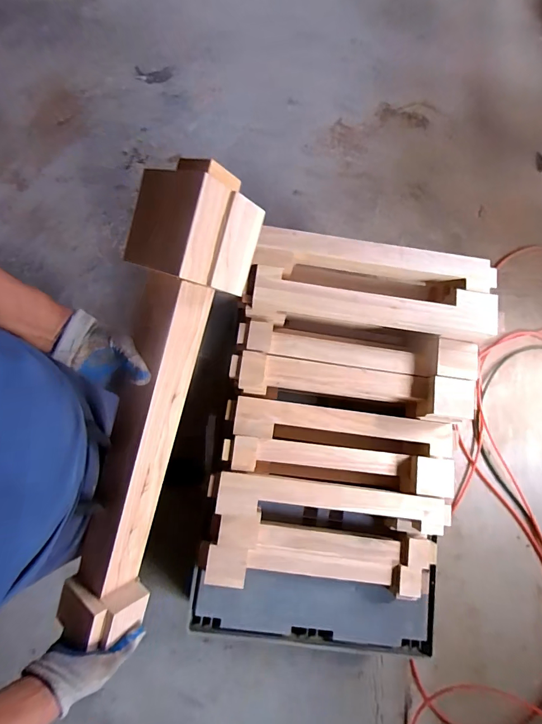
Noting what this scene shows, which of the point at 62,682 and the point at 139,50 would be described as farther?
the point at 139,50

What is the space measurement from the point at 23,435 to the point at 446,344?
1.019m

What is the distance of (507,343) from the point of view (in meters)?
1.501

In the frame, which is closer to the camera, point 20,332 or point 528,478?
point 20,332

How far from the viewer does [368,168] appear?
1.646m

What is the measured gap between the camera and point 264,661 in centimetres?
119.5

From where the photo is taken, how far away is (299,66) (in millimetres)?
1781

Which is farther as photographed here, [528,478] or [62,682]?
[528,478]

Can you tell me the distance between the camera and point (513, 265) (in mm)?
1593

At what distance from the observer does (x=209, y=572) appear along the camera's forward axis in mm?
1048

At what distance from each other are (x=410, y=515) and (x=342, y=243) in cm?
78.6

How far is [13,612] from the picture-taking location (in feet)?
3.776

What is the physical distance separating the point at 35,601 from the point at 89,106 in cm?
197.5

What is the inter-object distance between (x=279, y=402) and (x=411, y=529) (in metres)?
0.559

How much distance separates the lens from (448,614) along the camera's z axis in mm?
1246

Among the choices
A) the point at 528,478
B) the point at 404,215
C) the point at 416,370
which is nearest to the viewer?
the point at 416,370

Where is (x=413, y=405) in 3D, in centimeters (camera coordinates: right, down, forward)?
(43.8, 13.3, 111.6)

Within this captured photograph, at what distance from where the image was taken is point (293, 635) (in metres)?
1.110

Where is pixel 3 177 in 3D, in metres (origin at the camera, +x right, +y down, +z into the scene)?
(-1.120, -0.774, 1.524)

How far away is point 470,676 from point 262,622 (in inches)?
27.56

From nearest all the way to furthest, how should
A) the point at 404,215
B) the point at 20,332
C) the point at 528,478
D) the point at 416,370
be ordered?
the point at 20,332 < the point at 416,370 < the point at 528,478 < the point at 404,215

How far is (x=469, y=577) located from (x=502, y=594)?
0.346 ft

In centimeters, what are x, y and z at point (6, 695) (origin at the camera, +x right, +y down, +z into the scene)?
(-31.7, 40.0, 43.7)
